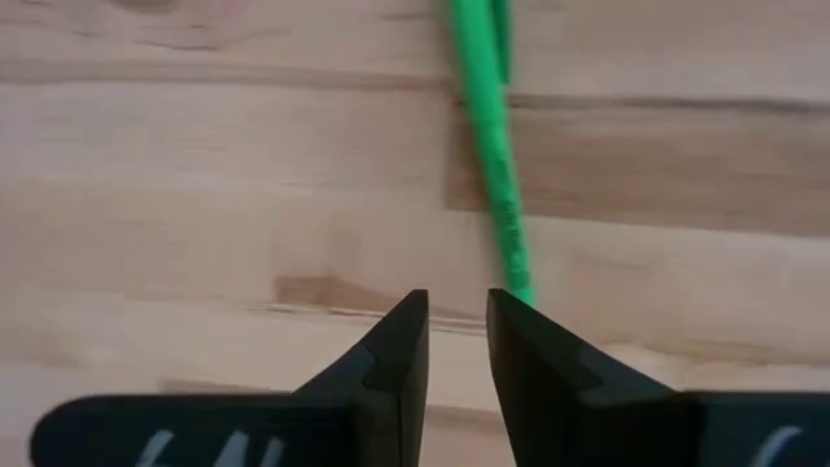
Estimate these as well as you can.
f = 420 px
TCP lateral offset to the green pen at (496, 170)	right by 13 millimetres
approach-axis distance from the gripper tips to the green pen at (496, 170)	38 millimetres
